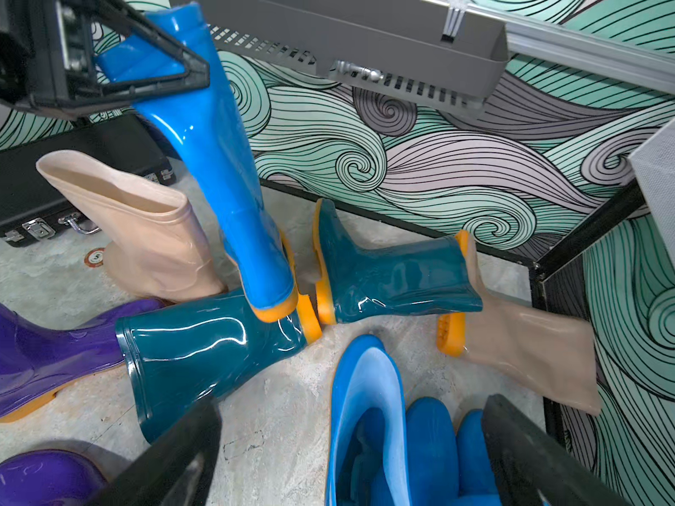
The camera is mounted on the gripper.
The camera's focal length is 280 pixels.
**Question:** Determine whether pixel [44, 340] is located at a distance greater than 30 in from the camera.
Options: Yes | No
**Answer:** No

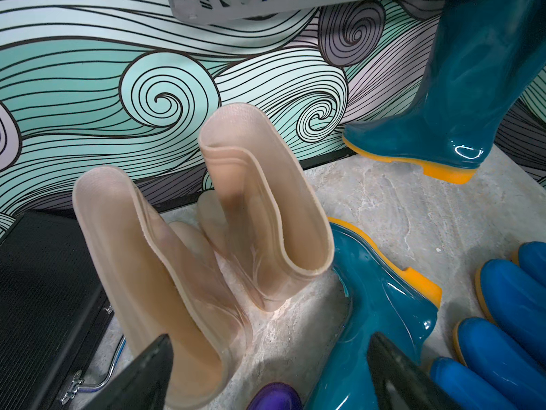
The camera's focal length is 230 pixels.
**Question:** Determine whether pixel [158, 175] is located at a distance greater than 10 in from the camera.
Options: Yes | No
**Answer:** Yes

